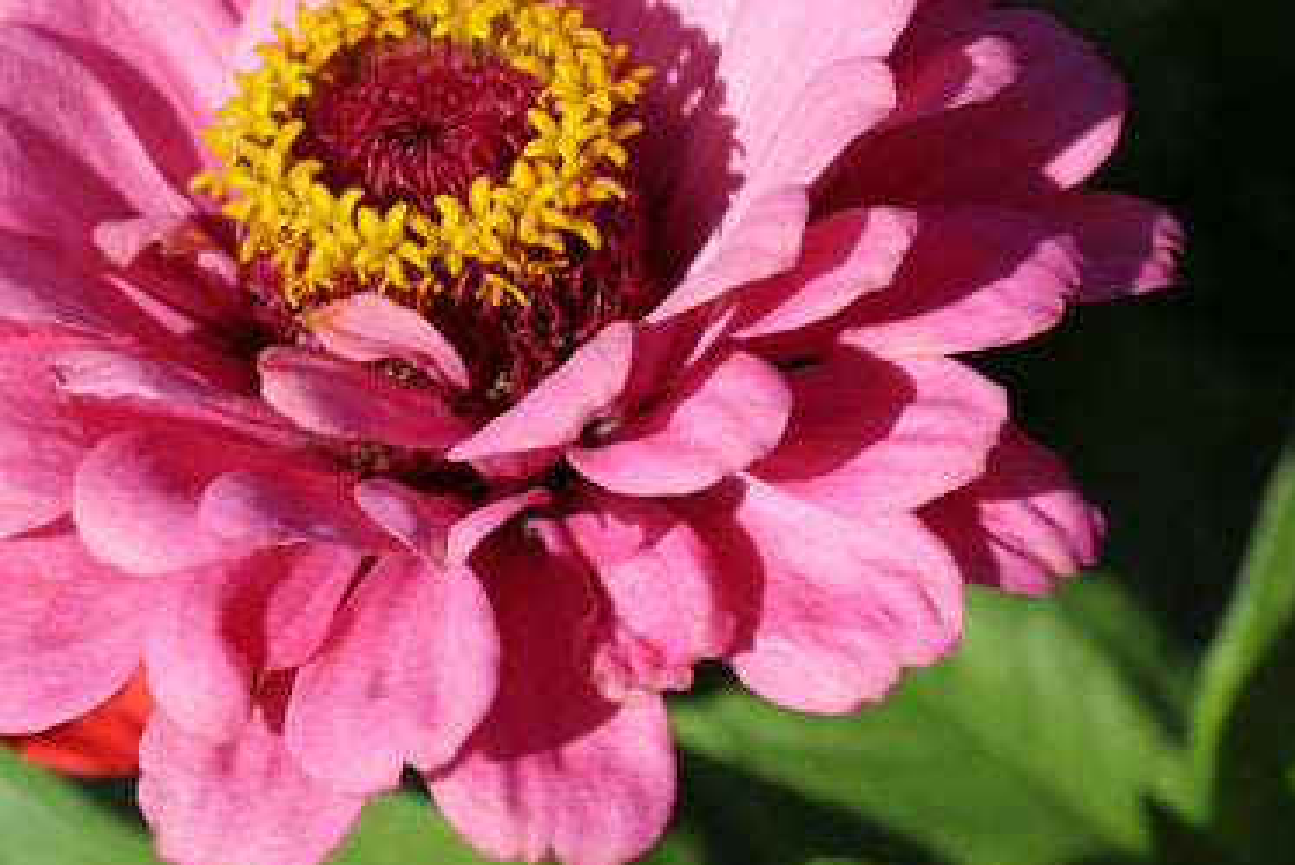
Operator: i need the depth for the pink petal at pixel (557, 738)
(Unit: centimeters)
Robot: Around 22.3 centimeters
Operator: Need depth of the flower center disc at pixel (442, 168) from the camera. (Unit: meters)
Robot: Around 0.244 meters
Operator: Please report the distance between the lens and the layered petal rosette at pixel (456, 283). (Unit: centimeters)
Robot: Around 24.3 centimeters
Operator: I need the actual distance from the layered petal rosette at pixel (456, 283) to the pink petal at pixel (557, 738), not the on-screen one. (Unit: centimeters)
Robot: Around 3.3 centimeters
